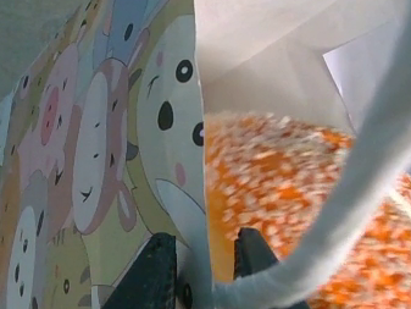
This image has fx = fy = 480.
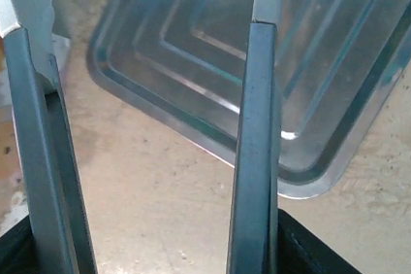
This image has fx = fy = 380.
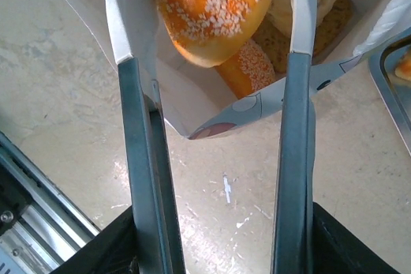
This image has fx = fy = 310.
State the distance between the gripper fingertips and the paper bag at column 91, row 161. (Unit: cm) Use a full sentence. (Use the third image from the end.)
The Euclidean distance from the gripper fingertips to the paper bag at column 91, row 161 is 6.7 cm.

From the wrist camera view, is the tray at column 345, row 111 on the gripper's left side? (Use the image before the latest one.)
no

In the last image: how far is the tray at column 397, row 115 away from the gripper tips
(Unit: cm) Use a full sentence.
The tray at column 397, row 115 is located 33.0 cm from the end effector's fingertips.

